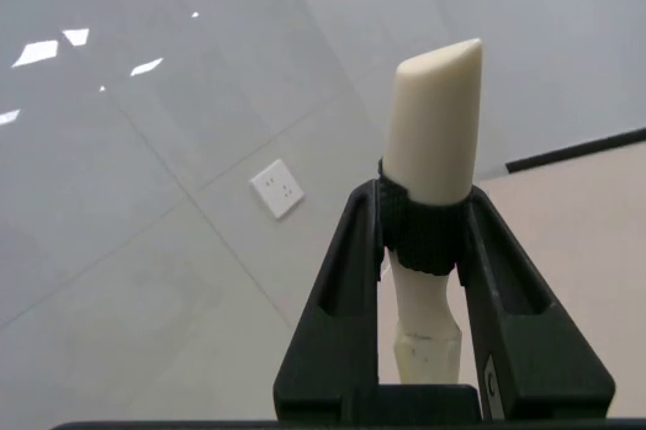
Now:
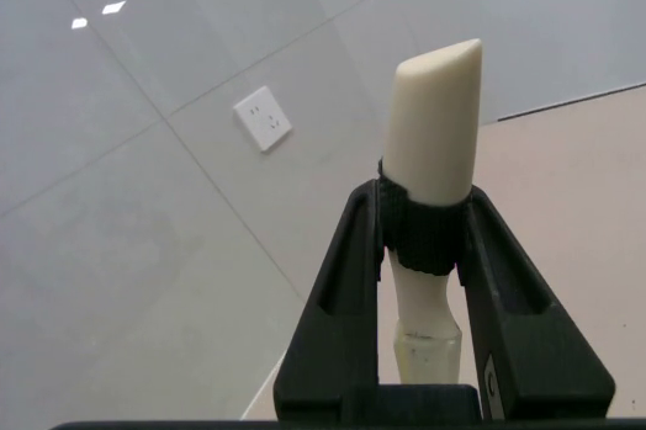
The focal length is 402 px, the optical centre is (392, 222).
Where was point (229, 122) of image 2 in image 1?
[247, 195]
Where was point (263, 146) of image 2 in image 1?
[276, 213]
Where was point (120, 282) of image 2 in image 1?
[148, 348]
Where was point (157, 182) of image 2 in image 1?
[182, 255]
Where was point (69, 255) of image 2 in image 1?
[107, 326]
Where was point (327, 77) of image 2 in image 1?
[335, 144]
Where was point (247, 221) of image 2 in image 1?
[262, 284]
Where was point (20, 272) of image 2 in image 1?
[66, 344]
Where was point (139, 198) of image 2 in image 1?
[167, 271]
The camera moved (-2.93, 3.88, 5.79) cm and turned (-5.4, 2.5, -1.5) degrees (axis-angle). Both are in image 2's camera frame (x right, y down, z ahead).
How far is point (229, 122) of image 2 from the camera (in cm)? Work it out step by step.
Same point in image 1: (247, 195)
Lens distortion: small
Without the rotation = (247, 195) rotated by (5.4, -2.5, 1.5) degrees = (226, 152)
Shift in y = 152 − 122 = 30 px
Pixels from centre = 152 − 222 = -70 px
Depth = (focal length × move down − pixels from centre × move ahead) ÷ shift = (402 × 3.88 − (-70) × 5.79) ÷ 30 = (1559.76 − (-405.3)) ÷ 30 = 1965.06 ÷ 30 = 65.5 cm
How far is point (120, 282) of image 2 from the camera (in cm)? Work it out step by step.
Same point in image 1: (148, 348)
Lens distortion: small
Without the rotation = (148, 348) rotated by (5.4, -2.5, 1.5) degrees = (127, 304)
Shift in y = 304 − 282 = 22 px
Pixels from centre = 304 − 222 = 82 px
Depth = (focal length × move down − pixels from centre × move ahead) ÷ shift = (402 × 3.88 − 82 × 5.79) ÷ 22 = (1559.76 − 474.78) ÷ 22 = 1084.98 ÷ 22 = 49.3 cm
